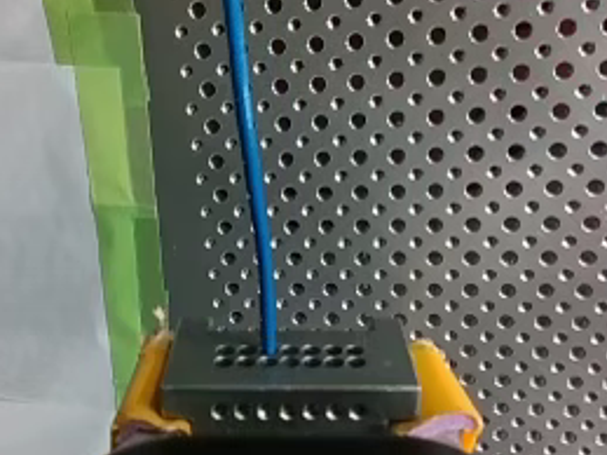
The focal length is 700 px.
Give me the depth of the spot at (448,141). No need to be exact.
38 centimetres
please estimate depth for the spot at (425,90)
No need to be exact.
37 centimetres
From the camera, how far is the spot at (83,198)? No need to be exact.
42 centimetres
What's the spatial distance between the spot at (448,141) and the spot at (83,198)? No need to be exact.
22 centimetres
Distance, the spot at (33,104) to the spot at (425,90)? No need to be exact.
22 centimetres
Give me the direct distance from the spot at (547,378) to the spot at (415,153). No need to be exact.
16 centimetres
